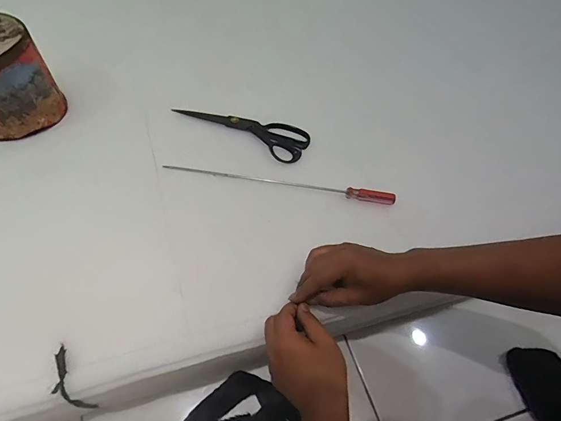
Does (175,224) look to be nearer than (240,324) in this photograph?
No

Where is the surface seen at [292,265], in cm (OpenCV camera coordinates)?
(1.5, 7.6, 51.2)

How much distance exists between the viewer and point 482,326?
24.41 inches

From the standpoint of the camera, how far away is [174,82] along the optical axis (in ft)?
2.30

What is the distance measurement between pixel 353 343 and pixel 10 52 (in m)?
0.67

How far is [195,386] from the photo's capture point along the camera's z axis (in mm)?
524

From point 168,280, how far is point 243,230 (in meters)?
0.12

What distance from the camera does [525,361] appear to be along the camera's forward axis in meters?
0.61

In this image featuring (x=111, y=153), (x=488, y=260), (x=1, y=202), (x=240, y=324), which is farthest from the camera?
(x=111, y=153)

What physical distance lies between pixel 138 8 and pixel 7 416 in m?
0.66

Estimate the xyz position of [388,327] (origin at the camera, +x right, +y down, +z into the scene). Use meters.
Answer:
(0.171, 0.187, 0.604)

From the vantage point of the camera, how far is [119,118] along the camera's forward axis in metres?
0.64

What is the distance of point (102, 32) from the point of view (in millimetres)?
663

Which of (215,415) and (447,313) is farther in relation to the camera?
(447,313)

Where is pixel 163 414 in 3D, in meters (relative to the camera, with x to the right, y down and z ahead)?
(-0.162, 0.283, 0.500)

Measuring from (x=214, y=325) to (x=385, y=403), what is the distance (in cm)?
29.8

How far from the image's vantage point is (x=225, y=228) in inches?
20.37

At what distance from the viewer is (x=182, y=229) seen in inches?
19.81

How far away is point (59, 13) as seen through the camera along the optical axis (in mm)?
634

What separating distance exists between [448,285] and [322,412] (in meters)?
0.19

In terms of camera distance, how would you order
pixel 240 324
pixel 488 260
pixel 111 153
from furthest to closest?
pixel 111 153
pixel 240 324
pixel 488 260

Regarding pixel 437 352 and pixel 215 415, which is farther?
pixel 437 352

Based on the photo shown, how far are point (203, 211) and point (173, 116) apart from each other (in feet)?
0.72
